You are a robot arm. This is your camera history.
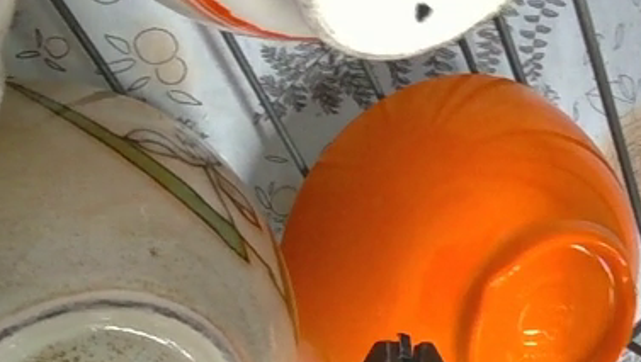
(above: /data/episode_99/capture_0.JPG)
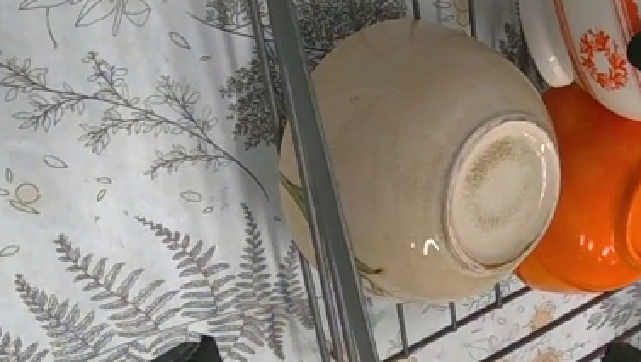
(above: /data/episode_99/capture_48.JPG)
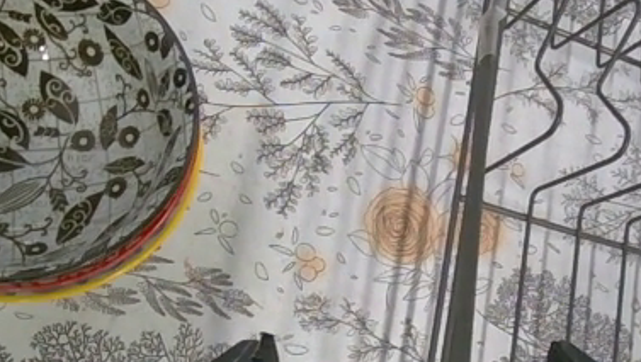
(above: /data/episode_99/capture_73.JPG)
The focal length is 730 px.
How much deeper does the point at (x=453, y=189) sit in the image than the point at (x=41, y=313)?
0.067 metres
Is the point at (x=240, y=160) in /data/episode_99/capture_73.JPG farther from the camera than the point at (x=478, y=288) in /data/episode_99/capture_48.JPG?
Yes
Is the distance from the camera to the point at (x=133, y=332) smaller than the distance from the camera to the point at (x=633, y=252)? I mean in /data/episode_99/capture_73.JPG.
Yes
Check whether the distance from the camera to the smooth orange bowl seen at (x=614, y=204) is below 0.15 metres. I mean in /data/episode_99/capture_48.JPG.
No
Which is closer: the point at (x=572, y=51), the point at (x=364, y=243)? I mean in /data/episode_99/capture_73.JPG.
The point at (x=364, y=243)
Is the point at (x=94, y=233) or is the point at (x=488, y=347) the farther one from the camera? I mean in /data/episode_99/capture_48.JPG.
The point at (x=488, y=347)
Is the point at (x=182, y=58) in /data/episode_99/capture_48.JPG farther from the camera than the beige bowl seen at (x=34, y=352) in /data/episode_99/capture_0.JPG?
Yes
